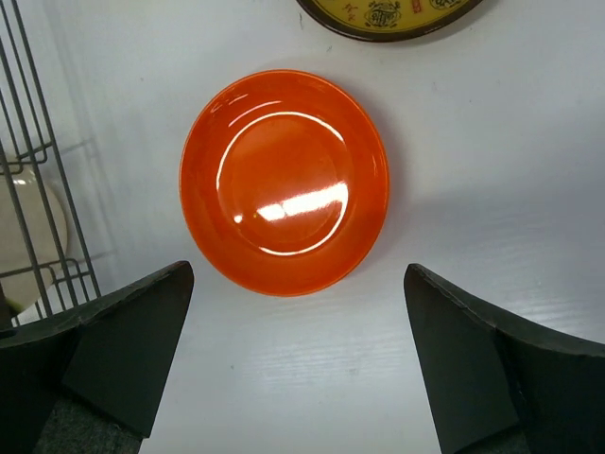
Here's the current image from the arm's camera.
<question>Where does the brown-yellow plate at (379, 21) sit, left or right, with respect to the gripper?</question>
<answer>right</answer>
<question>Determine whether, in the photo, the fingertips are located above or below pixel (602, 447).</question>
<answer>above</answer>
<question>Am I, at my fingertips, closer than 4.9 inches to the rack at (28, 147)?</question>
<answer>no</answer>
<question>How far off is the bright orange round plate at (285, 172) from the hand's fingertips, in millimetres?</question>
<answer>around 127 millimetres</answer>
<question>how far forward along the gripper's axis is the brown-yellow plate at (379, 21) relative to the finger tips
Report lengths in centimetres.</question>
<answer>around 16.8 centimetres</answer>
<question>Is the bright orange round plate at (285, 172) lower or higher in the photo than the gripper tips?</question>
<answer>higher</answer>
